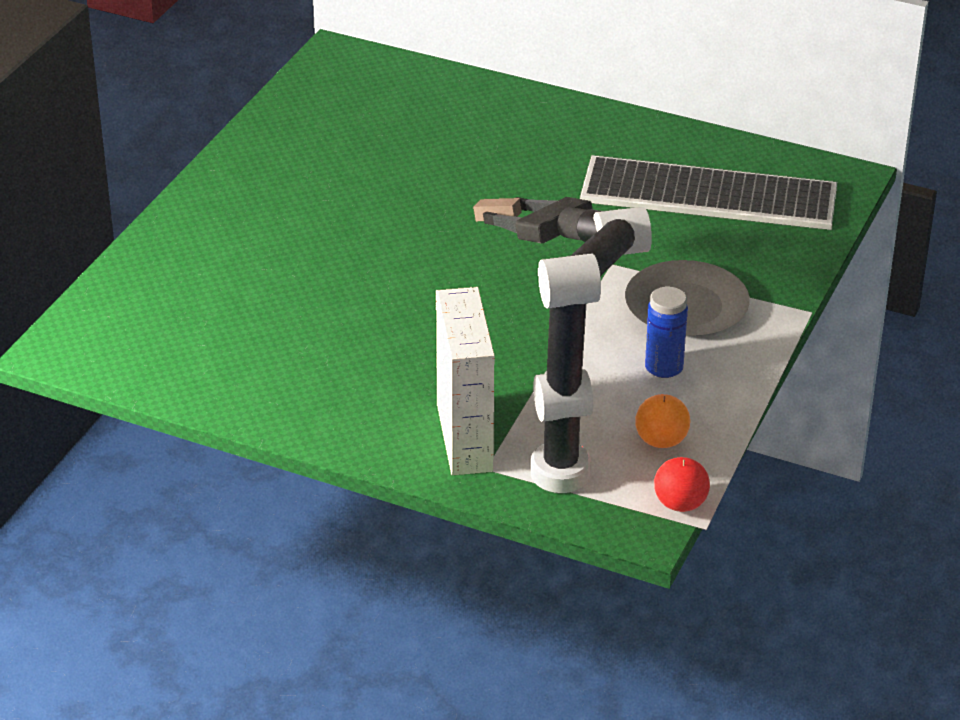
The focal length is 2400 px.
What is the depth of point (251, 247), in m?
4.049
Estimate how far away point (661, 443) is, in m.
3.615
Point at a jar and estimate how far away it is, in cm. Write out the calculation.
Pixel: (666, 332)
Edge pixels: (663, 377), (669, 287)
Apparent size = √((669 - 663)² + (377 - 287)²) = 90 px
Real size ≈ 14.7 cm
Distance = focal length · real size / apparent size = 2400 · 14.7 / 90 = 392.0 cm
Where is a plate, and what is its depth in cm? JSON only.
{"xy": [703, 290], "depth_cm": 395.4}
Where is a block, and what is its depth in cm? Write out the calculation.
Pixel: (498, 207)
Edge pixels: (474, 210), (520, 205)
Apparent size = √((520 - 474)² + (210 - 205)²) = 46 px
Real size ≈ 7.5 cm
Distance = focal length · real size / apparent size = 2400 · 7.5 / 46 = 391.3 cm
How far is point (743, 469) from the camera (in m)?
4.731
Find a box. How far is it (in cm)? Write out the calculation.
Pixel: (465, 380)
Edge pixels: (465, 288), (465, 473)
Apparent size = 473 - 288 = 185 px
Real size ≈ 27.7 cm
Distance = focal length · real size / apparent size = 2400 · 27.7 / 185 = 359.4 cm
